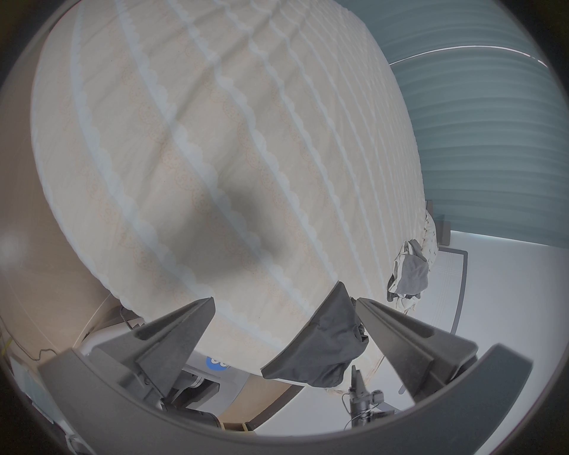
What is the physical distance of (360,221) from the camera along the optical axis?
31.4cm

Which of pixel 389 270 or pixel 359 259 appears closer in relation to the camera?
pixel 359 259

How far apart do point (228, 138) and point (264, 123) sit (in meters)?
0.05

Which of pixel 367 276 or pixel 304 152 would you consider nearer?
pixel 304 152

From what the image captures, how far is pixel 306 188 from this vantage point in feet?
0.70

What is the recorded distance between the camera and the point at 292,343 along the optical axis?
0.22m

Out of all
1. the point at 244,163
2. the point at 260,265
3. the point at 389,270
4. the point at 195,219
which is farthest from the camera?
the point at 389,270

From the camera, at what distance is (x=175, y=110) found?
0.348ft

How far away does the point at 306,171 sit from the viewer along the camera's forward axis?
8.24 inches

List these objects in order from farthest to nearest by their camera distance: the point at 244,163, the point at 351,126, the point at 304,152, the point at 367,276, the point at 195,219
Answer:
the point at 367,276, the point at 351,126, the point at 304,152, the point at 244,163, the point at 195,219

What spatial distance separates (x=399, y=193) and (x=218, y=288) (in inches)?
24.92

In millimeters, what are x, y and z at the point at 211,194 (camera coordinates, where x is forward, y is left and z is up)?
(140, 70, 32)

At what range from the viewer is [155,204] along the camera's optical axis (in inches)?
4.36

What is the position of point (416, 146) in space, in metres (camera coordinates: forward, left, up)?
(0.789, -0.935, 0.574)

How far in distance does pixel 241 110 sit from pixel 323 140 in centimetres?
13.8

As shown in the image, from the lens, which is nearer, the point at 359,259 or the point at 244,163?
the point at 244,163

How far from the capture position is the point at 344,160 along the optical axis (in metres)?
0.26

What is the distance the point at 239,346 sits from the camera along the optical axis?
17.2 centimetres

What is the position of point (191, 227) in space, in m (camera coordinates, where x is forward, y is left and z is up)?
(0.132, 0.087, 0.000)

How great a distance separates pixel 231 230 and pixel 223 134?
0.10 metres

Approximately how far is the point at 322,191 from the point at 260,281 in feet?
0.52

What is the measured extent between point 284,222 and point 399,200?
1.726 feet

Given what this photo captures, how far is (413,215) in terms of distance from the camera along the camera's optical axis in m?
0.69
